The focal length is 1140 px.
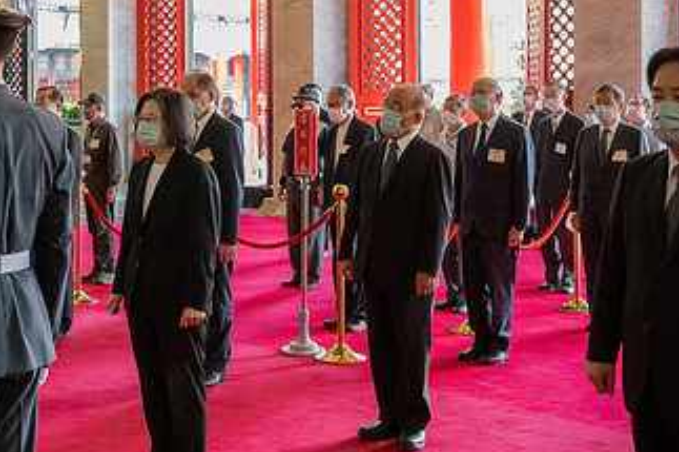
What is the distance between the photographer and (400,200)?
508 cm

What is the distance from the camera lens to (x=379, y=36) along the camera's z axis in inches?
464

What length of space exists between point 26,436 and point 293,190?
6.89m

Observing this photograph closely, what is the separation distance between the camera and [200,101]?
24.5 ft

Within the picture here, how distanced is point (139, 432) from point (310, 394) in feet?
3.54

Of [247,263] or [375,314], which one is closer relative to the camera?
[375,314]

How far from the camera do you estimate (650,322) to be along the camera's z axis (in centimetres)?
287

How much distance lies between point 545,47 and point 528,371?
4.54 m

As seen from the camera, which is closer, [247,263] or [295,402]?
[295,402]

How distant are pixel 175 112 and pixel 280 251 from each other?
6.75 metres

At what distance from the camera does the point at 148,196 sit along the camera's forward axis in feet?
14.0

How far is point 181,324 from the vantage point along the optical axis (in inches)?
162

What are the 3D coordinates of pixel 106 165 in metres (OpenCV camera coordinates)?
(-1.99, -0.52, 9.50)

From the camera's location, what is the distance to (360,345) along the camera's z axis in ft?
23.7

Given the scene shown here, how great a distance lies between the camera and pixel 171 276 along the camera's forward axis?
4.14 metres

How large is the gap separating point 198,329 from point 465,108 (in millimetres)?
6610

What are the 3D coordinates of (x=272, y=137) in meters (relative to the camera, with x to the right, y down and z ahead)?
(-0.74, -0.96, 12.29)

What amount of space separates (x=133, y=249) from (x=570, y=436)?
226 centimetres

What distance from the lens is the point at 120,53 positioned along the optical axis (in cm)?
1400

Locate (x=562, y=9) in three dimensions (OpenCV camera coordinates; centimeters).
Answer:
(195, -192, 1030)
